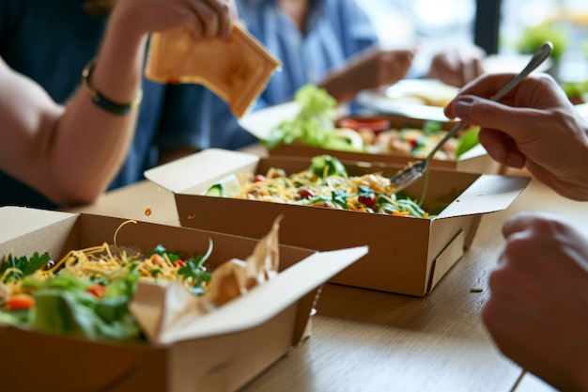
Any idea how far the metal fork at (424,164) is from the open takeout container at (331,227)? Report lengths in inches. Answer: 5.6 in
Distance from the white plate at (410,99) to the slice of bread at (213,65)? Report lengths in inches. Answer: 12.5 in
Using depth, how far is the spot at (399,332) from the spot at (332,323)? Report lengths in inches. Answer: 1.7 in
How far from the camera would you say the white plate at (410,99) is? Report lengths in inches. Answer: 49.8 in
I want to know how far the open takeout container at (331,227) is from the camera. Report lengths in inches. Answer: 29.6 in
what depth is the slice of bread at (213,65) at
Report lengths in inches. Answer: 40.2 in
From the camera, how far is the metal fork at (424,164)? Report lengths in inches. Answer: 34.0 in
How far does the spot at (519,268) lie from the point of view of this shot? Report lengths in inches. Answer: 24.4 in
